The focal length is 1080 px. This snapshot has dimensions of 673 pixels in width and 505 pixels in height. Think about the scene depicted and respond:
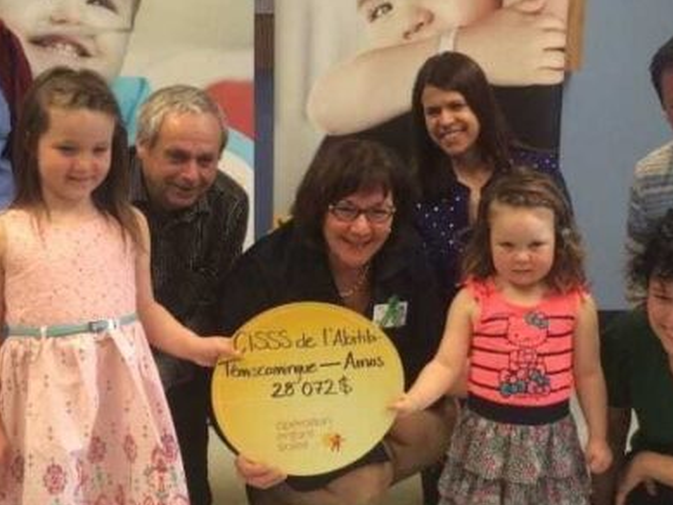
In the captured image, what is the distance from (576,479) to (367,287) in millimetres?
551

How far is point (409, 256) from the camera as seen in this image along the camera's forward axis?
7.13 ft

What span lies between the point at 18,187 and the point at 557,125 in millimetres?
2148

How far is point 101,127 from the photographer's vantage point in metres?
1.67

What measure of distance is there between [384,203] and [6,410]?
78 cm

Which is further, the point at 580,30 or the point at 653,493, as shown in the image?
the point at 580,30

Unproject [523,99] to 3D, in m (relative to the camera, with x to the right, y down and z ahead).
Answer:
(0.59, -0.48, 3.36)

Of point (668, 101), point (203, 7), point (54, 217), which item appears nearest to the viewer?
point (54, 217)

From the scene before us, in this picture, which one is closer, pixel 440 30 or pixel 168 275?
pixel 168 275

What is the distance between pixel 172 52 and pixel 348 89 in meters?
0.54

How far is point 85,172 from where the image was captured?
5.49ft

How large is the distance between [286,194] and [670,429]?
1706mm

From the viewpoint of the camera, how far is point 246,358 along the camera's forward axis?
76.7 inches

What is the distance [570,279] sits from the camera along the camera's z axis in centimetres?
193

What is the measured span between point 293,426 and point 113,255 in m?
0.48

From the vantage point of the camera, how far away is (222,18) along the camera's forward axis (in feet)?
10.3

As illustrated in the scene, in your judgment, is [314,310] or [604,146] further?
[604,146]

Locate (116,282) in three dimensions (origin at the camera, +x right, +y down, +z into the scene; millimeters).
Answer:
(-357, 49, 1759)

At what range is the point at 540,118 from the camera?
339cm

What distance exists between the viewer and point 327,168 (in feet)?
6.77

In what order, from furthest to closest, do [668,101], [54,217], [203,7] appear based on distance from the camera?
[203,7]
[668,101]
[54,217]

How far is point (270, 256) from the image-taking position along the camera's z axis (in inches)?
85.9

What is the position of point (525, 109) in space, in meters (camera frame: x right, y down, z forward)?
(0.59, -0.45, 3.37)
